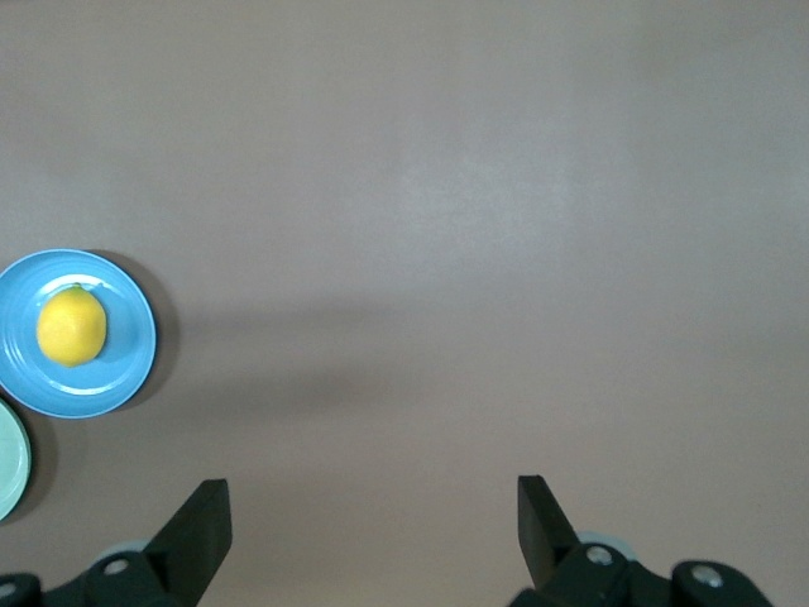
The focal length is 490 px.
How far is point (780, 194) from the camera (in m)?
0.580
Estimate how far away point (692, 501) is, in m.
0.618
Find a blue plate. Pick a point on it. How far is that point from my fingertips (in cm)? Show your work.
Where the fingertips would meet: at (375, 483), depth ≈ 16.4 cm
Blue plate: at (85, 391), depth ≈ 57.7 cm
Forward = object depth − fingertip depth = 57.7 − 16.4 = 41.3 cm
Right of the fingertips ≈ -37.2 cm
Down from the fingertips ≈ 4.2 cm
Straight-line distance = √(forward² + right² + down²) = √(41.3² + (-37.2)² + 4.2²) = 55.7 cm
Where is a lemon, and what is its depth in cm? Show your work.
Location: (71, 325)
Edge pixels: (45, 355), (97, 302)
Apparent size = √((97 − 45)² + (355 − 302)²) = 74 px
Actual size ≈ 7.6 cm
Depth = focal length × actual size ÷ apparent size = 490 × 7.6 ÷ 74 = 50.3 cm
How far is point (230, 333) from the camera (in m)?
0.584
